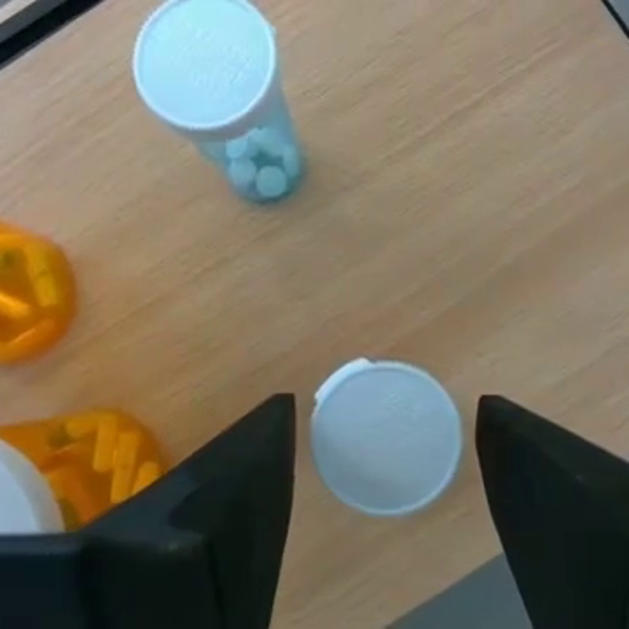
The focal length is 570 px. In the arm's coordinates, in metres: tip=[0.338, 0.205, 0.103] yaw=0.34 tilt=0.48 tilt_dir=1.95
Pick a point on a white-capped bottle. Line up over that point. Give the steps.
White-capped bottle: at (385, 439)
Spot straight below the gripper: (389, 418)
Error right in the picture ≈ -0.002 m
Error up in the picture ≈ -0.002 m
Picture right, in the arm's axes = (cos(yaw), sin(yaw)) = (cos(0.34), sin(0.34)) = (0.943, 0.333)
Picture up, in the arm's axes = (-sin(yaw), cos(yaw)) = (-0.333, 0.943)
Move = error right · picture right + error up · picture up = -0.002 · (0.943, 0.333) + (-0.002) · (-0.333, 0.943) = (-0.001, -0.003) m
Target = tip + move = (0.338, 0.205) + (-0.001, -0.003) = (0.337, 0.202) m
Length of the move = √((-0.001)² + (-0.003)²) = 0.003 m
Lined up before moving (within 0.02 m)? 0.003 < 0.02, so yes
